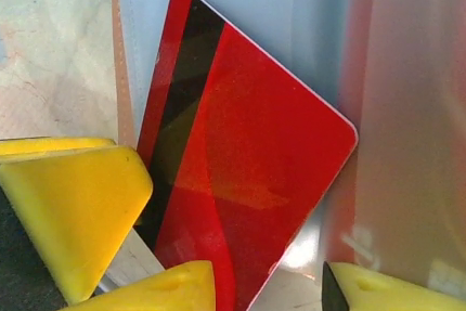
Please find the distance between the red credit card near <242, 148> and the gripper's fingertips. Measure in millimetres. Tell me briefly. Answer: Right now, the red credit card near <242, 148> is 31 mm from the gripper tips.
